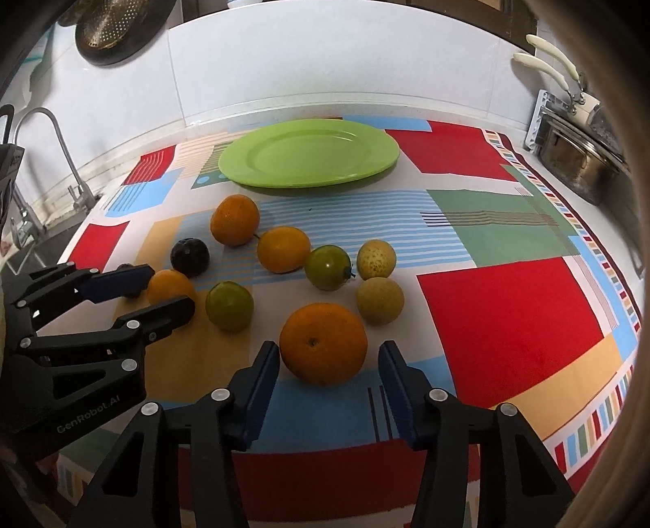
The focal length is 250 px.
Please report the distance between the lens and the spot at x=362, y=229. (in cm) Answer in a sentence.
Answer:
The spot at x=362, y=229 sits 20.0 centimetres from the camera.
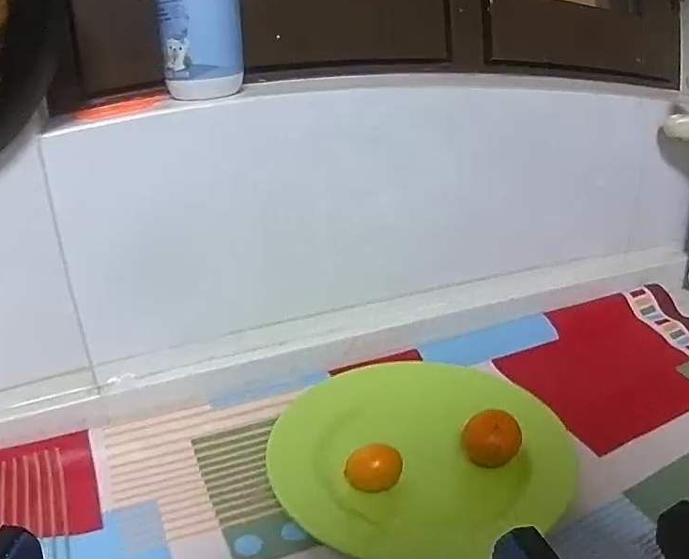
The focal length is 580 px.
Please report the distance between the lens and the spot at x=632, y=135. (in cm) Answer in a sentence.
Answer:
The spot at x=632, y=135 sits 57.4 centimetres from the camera.
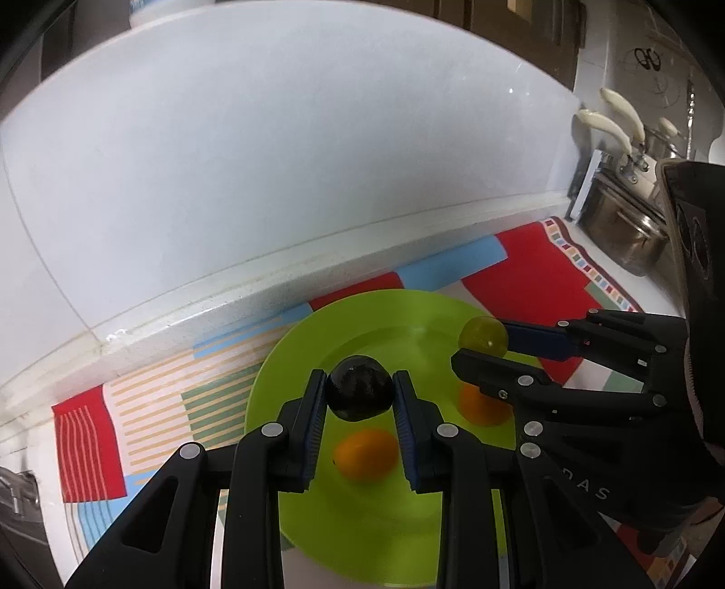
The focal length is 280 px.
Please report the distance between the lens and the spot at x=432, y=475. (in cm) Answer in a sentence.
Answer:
The spot at x=432, y=475 sits 6.3 centimetres from the camera.
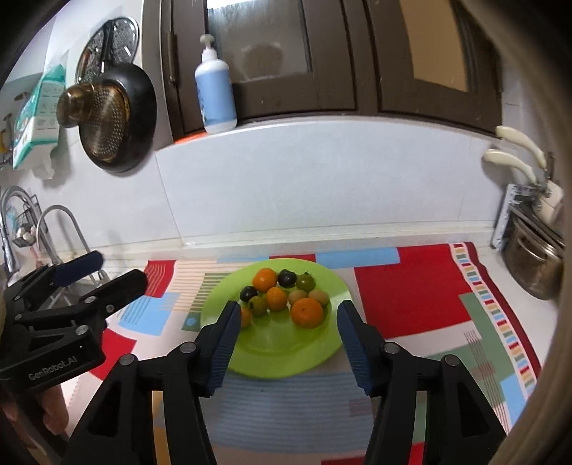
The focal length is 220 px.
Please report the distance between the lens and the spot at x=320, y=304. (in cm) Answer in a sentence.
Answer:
The spot at x=320, y=304 sits 29.4 centimetres from the camera.
